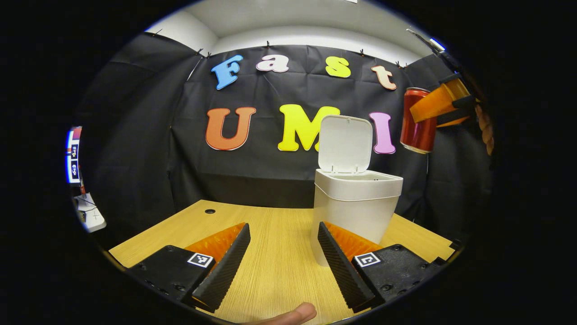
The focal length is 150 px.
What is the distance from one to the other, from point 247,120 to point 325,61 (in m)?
0.788

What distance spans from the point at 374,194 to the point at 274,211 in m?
0.515

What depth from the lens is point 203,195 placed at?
2.473ft

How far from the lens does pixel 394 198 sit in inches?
9.74

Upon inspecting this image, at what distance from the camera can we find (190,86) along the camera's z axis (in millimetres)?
680

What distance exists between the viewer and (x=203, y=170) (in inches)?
29.05

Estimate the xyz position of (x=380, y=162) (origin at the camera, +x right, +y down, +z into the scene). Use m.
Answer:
(0.589, -0.025, 0.774)

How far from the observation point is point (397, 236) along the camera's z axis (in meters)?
0.355

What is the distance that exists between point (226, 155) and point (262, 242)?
0.557m

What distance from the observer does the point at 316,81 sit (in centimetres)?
79.1

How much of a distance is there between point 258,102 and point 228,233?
2.735 feet

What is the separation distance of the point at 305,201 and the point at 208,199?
0.574 m

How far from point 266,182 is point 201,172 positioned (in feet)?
1.295

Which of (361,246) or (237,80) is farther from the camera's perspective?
(237,80)

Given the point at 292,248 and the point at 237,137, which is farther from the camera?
the point at 237,137

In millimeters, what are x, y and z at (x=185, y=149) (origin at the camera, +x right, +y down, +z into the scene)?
(-609, -110, 701)

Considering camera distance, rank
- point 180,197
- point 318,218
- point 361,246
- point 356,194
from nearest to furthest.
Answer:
point 361,246, point 356,194, point 318,218, point 180,197

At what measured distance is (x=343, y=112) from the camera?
0.792m

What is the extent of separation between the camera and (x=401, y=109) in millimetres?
689

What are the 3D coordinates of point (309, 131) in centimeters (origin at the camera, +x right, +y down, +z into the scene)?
(12.9, -22.2, 78.3)

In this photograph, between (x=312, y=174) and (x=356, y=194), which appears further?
(x=312, y=174)

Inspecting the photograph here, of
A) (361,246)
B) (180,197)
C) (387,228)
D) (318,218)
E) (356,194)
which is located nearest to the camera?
(361,246)

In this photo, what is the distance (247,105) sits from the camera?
2.518 ft
